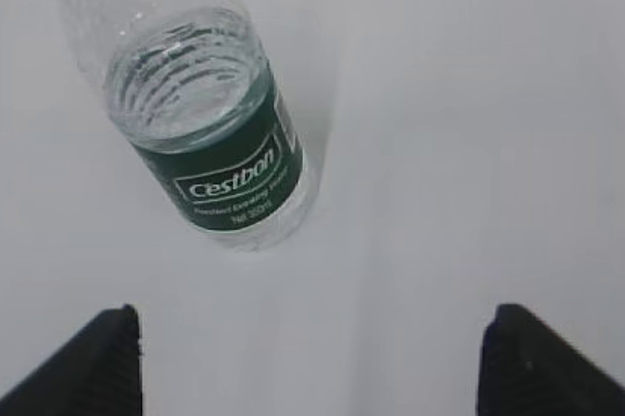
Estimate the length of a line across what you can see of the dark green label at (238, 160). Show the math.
Actual size ~ 5.3 cm
Edges: (173, 199), (291, 129)
Size in pixels = sqrt((291 - 173)**2 + (199 - 129)**2) = 137 px
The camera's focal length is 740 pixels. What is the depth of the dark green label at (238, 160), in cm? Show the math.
Distance from the camera = focal length * actual size / size in pixels = 740 * 5.3 / 137 = 28.6 cm
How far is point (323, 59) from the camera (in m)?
0.37
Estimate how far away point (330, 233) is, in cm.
31.7
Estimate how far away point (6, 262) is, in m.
0.35
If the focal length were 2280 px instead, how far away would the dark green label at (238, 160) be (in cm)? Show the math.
Distance from the camera = focal length * actual size / size in pixels = 2280 * 5.3 / 137 = 88.2 cm
